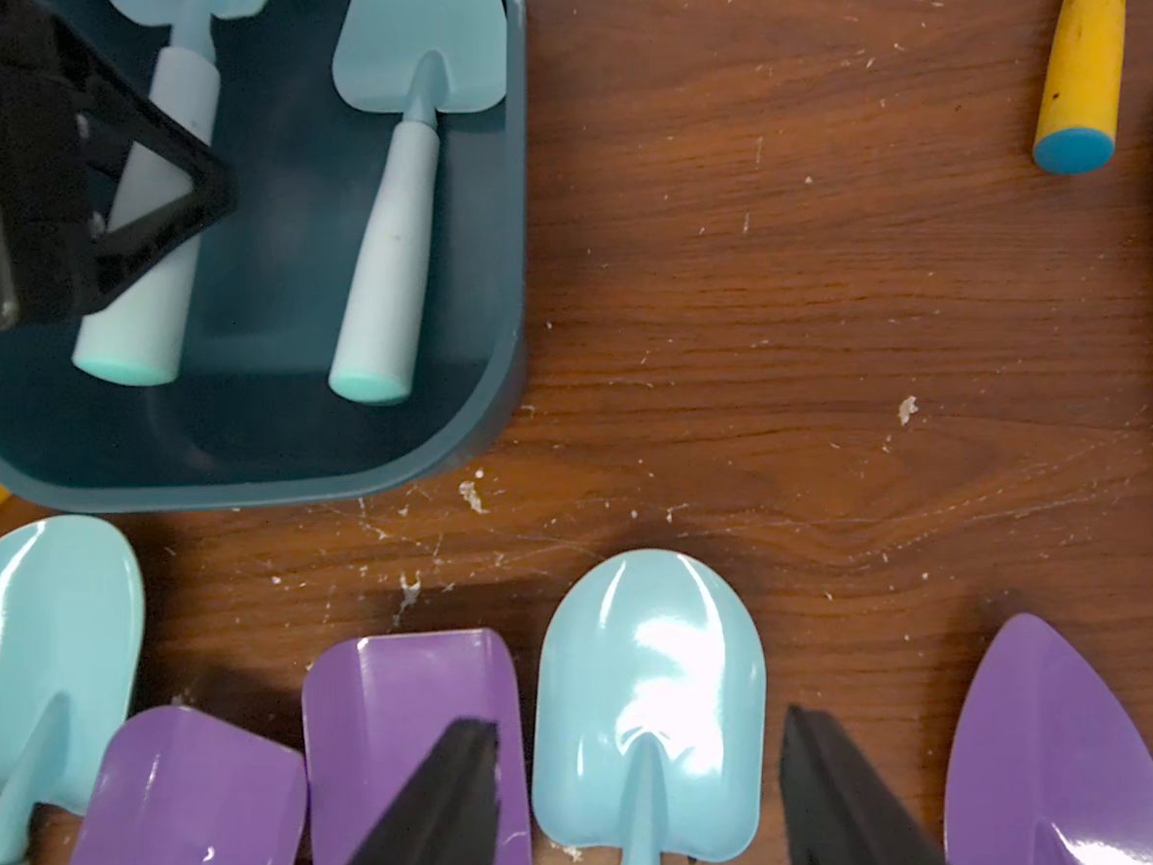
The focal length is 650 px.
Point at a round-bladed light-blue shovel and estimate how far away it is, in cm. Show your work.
Location: (650, 685)
Edge pixels: (535, 751), (761, 763)
Size in pixels = √((761 - 535)² + (763 - 751)²) = 226 px
Physical size ≈ 7.2 cm
Depth = focal length × physical size / size in pixels = 650 × 7.2 / 226 = 20.7 cm
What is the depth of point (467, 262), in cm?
26.1
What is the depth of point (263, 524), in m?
0.24
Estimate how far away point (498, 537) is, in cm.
23.9
